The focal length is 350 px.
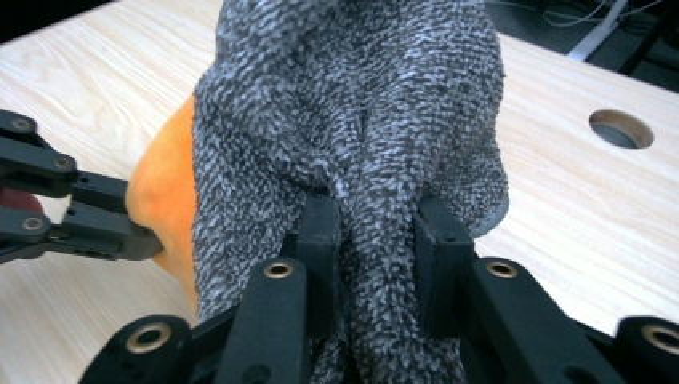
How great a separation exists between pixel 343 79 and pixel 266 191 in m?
0.037

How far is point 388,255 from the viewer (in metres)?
0.082

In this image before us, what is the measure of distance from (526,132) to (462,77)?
24.6 cm

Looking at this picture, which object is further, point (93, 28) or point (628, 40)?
point (628, 40)

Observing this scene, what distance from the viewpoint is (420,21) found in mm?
90

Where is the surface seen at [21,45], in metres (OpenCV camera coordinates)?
(-0.336, -0.155, 0.367)

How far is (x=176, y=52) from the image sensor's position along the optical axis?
36.2 centimetres

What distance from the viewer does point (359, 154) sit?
0.091 m

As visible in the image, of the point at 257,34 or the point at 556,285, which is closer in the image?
the point at 257,34

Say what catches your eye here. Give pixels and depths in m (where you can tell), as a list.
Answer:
- grey knit (353,104): 0.094 m
- orange plush (164,188)

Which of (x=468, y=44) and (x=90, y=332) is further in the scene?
(x=90, y=332)

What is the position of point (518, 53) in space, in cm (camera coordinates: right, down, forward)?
(19.1, -14.7, 36.8)

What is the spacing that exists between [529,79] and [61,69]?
463mm

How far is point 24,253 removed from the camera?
0.130 m

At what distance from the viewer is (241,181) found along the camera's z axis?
91mm

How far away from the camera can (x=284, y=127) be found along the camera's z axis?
88 mm

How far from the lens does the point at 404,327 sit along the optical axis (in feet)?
0.262

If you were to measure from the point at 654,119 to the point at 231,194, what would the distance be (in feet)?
1.259
